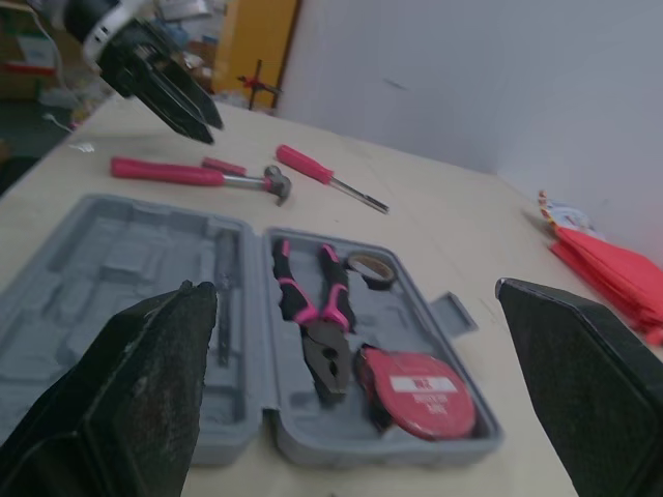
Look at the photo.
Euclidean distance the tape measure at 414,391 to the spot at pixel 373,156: 0.599 metres.
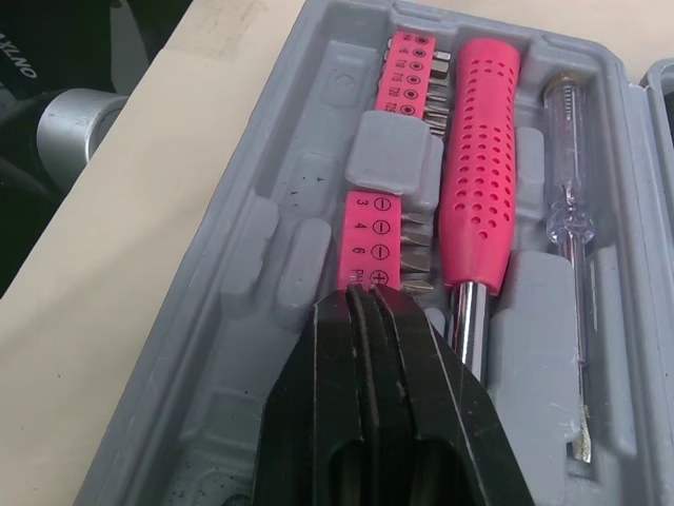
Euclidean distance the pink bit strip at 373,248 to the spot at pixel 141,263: 0.067 metres.
